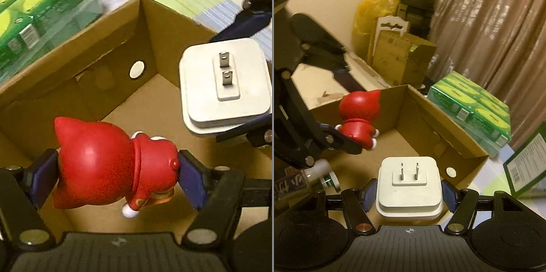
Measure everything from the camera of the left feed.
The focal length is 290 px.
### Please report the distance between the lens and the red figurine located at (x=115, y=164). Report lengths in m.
0.134 m

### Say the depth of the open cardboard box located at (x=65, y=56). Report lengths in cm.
26.9 cm

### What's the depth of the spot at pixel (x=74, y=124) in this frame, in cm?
15.0 cm

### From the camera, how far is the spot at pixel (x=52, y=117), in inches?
12.3 in

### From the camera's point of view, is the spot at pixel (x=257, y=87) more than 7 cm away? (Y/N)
Y

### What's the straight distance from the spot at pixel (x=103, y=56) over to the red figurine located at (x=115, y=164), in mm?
194 mm

